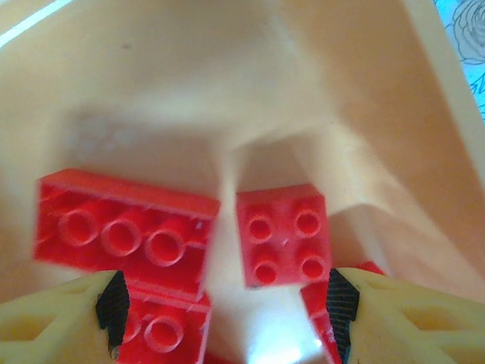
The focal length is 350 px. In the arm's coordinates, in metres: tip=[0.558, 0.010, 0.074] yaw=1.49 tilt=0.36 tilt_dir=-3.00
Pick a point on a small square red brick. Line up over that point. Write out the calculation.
Small square red brick: pixel (282, 233)
Where the gripper would land: (233, 243)
Offset right in the picture ≈ 0.017 m
Offset up in the picture ≈ 0.004 m
Picture right, in the arm's axes = (cos(yaw), sin(yaw)) = (cos(1.49), sin(1.49)) = (0.081, 0.997)
Picture up, in the arm's axes = (-sin(yaw), cos(yaw)) = (-0.997, 0.081)
Move = offset right · picture right + offset up · picture up = 0.017 · (0.081, 0.997) + 0.004 · (-0.997, 0.081) = (-0.003, 0.017) m
Goal = tip + move = (0.558, 0.010) + (-0.003, 0.017) = (0.555, 0.027) m
Distance to move = √((-0.003)² + 0.017²) = 0.017 m
Lined up already (within 0.02 m)? 0.017 < 0.02, so yes
